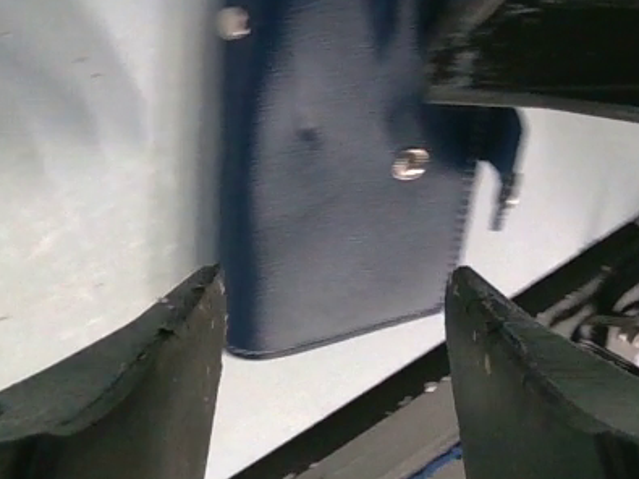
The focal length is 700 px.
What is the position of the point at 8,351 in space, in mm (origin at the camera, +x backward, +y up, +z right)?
(-168, -26, -73)

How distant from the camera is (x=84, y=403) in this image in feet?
0.260

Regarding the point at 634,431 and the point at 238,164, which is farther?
the point at 238,164

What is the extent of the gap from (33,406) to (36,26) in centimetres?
8.0

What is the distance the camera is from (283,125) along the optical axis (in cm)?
15.5

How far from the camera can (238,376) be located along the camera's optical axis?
0.219 meters

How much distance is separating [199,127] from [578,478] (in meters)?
0.118

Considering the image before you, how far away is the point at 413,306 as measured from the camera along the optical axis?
21.5 centimetres

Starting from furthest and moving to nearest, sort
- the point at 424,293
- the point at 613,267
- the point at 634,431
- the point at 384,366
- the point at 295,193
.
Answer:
the point at 613,267 → the point at 384,366 → the point at 424,293 → the point at 295,193 → the point at 634,431

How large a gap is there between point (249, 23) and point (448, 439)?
0.769ft

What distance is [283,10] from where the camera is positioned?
141 millimetres

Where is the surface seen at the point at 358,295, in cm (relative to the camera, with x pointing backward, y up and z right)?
(-19.7, -1.5, 1.1)

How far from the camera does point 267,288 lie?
0.585ft

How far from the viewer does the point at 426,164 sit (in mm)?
183

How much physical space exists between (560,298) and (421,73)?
0.170 m

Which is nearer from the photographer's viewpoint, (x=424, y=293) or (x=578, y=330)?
(x=424, y=293)

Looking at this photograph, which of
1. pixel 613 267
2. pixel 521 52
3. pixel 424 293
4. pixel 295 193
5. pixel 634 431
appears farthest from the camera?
pixel 613 267

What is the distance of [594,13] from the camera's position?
0.129m

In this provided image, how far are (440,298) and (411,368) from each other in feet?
0.196

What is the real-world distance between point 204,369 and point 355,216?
7.1 cm

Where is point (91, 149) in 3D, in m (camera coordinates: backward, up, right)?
(-0.149, 0.019, -0.049)

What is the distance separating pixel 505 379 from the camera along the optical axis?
0.309 feet

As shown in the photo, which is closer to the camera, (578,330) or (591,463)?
(591,463)
